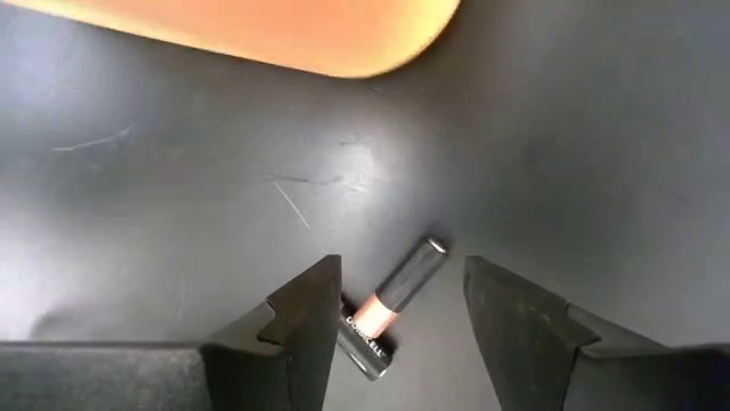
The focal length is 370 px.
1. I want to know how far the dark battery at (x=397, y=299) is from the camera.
~156mm
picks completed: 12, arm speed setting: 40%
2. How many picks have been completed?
12 picks
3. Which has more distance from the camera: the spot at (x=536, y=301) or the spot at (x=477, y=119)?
the spot at (x=477, y=119)
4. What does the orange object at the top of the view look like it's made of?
It looks like it's made of smooth plastic.
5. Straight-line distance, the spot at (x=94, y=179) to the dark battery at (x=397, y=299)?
~187mm
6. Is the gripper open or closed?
The gripper is open, with a gap between its two fingers.
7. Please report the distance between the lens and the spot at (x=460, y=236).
~157mm
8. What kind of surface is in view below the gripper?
It is a dark grey, slightly shiny surface with some scratches.
